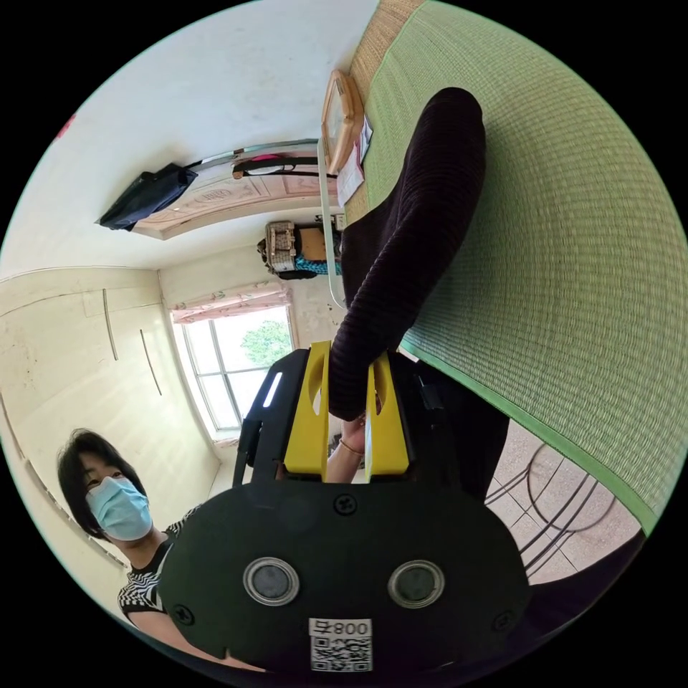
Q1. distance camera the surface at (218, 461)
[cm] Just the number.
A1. 403

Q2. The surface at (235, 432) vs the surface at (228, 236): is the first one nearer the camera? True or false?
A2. false

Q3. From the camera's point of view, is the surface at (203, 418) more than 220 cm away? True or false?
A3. true

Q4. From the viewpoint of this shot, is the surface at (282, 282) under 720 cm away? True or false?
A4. true

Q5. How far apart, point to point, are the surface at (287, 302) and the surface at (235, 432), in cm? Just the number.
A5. 317

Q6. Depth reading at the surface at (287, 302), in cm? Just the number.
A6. 333

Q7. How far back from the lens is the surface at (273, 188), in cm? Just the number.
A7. 153

